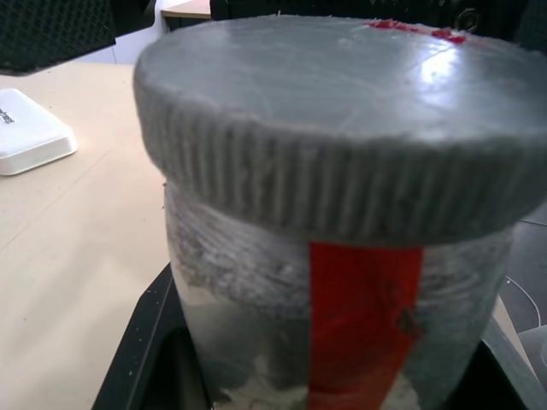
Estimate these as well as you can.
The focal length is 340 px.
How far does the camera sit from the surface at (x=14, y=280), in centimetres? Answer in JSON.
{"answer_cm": 20.7}

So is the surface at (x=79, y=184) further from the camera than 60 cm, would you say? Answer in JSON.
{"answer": false}

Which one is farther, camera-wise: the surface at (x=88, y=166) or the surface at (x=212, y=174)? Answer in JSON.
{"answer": "surface at (x=88, y=166)"}

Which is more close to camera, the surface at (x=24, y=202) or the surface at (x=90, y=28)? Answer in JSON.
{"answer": "surface at (x=90, y=28)"}

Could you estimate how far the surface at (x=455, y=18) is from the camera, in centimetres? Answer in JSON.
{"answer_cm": 7.9}

